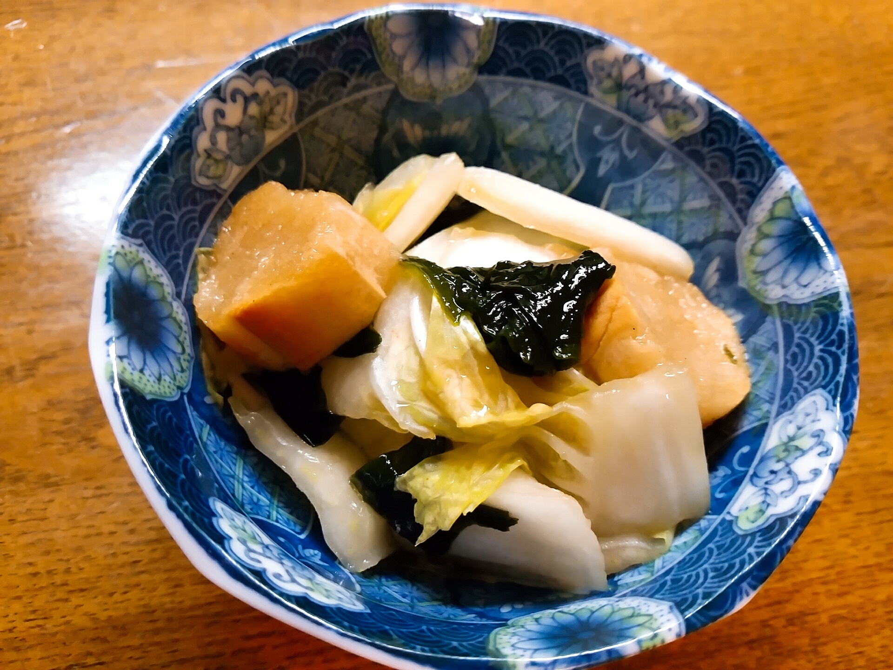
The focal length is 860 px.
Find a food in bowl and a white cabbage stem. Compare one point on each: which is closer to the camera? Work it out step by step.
Food in bowl: pixel (471, 372), depth ≈ 13.7 cm
White cabbage stem: pixel (572, 221), depth ≈ 16.4 cm
Comparison: 13.7 < 16.4
Closer: food in bowl
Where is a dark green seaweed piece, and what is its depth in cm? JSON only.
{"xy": [524, 306], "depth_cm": 14.1}
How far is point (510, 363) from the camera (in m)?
0.140
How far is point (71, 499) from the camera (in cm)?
15.2
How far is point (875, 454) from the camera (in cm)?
17.0
